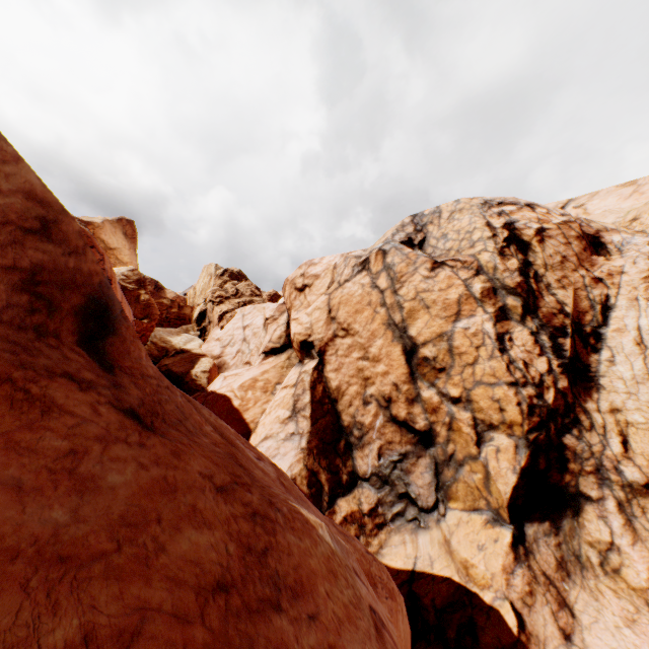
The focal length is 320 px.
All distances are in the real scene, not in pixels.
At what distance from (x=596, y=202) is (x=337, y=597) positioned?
65384 millimetres

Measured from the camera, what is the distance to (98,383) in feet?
7.14

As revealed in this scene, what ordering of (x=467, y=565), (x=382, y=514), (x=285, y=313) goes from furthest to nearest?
(x=285, y=313), (x=382, y=514), (x=467, y=565)

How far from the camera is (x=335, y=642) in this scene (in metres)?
2.02

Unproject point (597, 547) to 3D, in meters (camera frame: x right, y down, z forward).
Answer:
(10.60, 8.63, 12.59)

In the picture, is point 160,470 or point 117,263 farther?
point 117,263

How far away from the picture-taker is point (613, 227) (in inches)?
819

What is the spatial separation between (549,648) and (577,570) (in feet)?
11.2

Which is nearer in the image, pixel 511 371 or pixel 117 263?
pixel 511 371

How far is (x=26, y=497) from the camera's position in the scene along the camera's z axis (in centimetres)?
136

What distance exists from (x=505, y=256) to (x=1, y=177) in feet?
62.7

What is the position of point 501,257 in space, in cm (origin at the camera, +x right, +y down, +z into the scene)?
(924, -352, 1694)

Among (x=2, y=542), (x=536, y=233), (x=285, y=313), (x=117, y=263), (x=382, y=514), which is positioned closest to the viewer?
(x=2, y=542)

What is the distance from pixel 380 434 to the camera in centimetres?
1753

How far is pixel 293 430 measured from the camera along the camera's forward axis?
56.6ft

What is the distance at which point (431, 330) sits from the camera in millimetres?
16750

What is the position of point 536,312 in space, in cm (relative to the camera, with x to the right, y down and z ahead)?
(1058, -58, 1616)

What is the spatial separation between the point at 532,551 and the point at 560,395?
6.29 metres

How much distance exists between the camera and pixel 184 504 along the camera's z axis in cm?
197

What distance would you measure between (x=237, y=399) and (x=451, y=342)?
45.8 ft

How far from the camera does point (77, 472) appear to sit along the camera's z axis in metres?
1.63

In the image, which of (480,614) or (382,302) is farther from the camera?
(382,302)

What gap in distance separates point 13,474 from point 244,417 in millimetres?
20358
